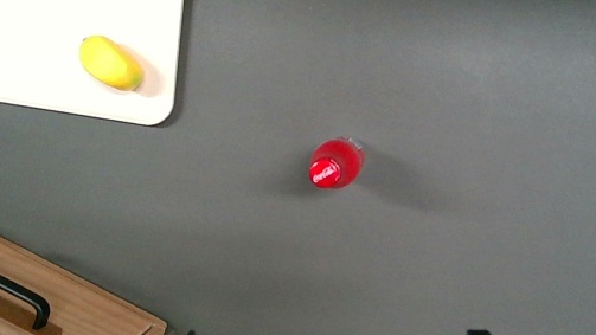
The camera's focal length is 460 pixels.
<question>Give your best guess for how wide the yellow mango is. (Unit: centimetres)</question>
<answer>About 5.0 centimeters.</answer>
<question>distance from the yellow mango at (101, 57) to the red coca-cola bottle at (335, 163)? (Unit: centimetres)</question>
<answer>About 33.8 centimeters.</answer>
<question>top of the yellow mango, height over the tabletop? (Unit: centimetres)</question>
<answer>About 5.1 centimeters.</answer>
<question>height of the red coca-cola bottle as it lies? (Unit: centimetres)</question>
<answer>About 17.8 centimeters.</answer>
